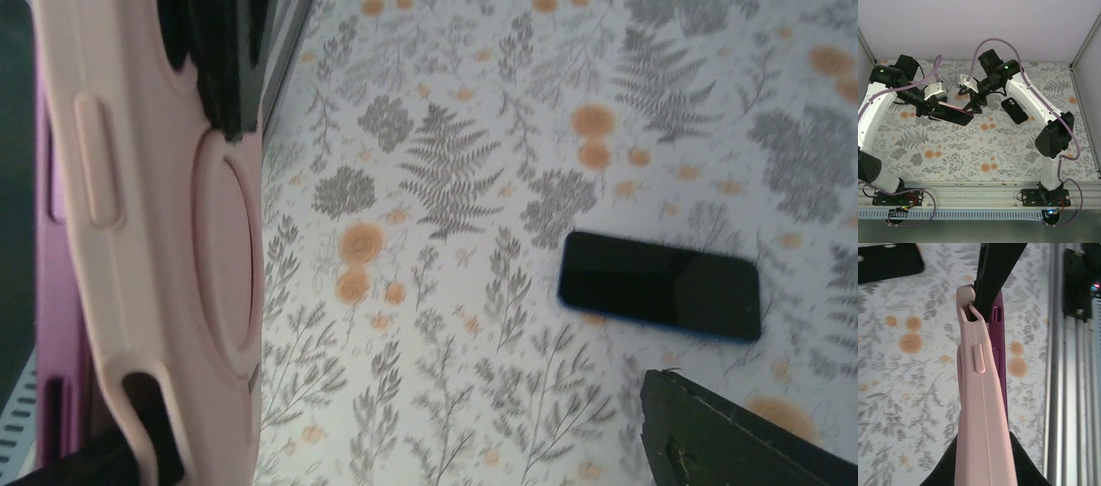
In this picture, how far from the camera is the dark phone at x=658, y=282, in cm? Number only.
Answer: 34.1
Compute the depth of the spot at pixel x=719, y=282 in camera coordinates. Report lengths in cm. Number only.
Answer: 33.5
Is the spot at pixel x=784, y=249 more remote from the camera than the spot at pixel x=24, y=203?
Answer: nope
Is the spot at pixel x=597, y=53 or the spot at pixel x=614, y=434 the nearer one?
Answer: spot at pixel x=614, y=434
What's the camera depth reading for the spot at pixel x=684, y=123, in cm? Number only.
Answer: 40.9
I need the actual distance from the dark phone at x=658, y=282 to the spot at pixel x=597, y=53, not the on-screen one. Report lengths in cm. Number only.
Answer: 26.0
